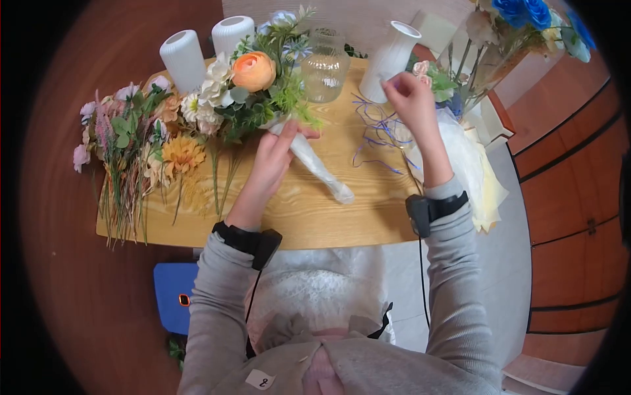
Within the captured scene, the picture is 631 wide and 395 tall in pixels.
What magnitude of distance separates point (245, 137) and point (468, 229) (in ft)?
1.48

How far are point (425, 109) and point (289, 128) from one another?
203mm

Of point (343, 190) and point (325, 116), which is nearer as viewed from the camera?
point (343, 190)

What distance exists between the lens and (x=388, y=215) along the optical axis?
0.41m

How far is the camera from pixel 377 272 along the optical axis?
52.5 centimetres

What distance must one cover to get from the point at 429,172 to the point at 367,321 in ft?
1.20

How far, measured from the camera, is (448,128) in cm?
45.7

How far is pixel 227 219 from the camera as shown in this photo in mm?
287

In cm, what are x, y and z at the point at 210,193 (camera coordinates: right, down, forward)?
(-23.9, -1.0, 35.6)

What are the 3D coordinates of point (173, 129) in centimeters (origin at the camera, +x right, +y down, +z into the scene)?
(-35.5, -16.1, 34.1)

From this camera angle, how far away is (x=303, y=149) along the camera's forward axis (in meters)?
0.30

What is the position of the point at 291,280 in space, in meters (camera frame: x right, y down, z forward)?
(-0.097, 0.214, 0.494)

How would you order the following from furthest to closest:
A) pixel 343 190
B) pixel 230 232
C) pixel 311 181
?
pixel 311 181 → pixel 343 190 → pixel 230 232

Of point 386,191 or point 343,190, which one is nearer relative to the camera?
point 343,190

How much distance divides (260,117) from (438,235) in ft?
1.02

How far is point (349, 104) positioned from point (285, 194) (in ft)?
0.97

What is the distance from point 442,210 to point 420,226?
0.150 feet

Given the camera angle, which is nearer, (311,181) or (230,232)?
(230,232)

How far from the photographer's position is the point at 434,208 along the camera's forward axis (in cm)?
28.3

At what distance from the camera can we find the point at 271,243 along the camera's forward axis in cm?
31.0

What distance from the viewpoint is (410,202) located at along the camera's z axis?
0.29 meters

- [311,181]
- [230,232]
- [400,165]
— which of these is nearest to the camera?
[230,232]

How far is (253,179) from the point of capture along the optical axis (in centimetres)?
28.1
